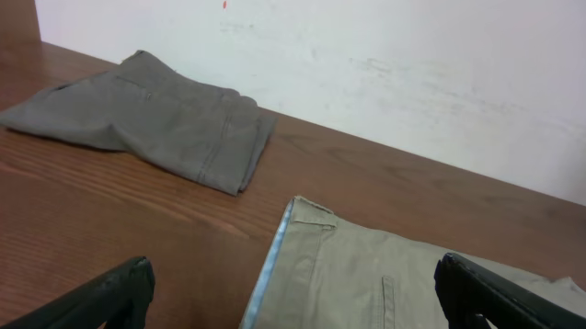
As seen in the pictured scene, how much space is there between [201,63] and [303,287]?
46.8 centimetres

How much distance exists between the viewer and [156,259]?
10.61 inches

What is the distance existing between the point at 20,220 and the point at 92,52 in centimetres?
45.5

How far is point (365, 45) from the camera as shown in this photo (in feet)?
1.73

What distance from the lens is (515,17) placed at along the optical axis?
18.85 inches

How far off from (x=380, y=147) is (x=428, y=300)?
35.2 centimetres

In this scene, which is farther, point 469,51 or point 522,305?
point 469,51

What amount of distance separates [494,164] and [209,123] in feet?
1.88

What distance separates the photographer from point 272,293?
26.8 cm

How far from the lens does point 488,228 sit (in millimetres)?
464

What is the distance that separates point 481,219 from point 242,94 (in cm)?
48.3

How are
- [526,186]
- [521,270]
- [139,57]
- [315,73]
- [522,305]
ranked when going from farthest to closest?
[526,186], [315,73], [139,57], [521,270], [522,305]

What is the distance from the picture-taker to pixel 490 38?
1.631ft

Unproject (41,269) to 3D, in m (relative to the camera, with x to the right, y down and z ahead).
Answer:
(-0.199, 0.083, 0.236)

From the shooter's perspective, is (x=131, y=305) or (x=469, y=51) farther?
(x=469, y=51)

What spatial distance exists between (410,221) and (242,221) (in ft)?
0.79

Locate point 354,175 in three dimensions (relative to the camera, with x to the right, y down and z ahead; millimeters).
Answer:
(100, 17, 486)

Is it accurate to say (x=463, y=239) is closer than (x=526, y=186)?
Yes

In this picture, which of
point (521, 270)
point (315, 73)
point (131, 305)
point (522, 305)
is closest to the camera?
point (522, 305)

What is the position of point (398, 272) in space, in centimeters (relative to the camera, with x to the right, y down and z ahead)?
(11.3, 11.6, 31.7)

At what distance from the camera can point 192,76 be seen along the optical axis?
0.59 meters

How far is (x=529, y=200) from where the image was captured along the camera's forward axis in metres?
0.59

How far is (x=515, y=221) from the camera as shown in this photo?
0.50 metres
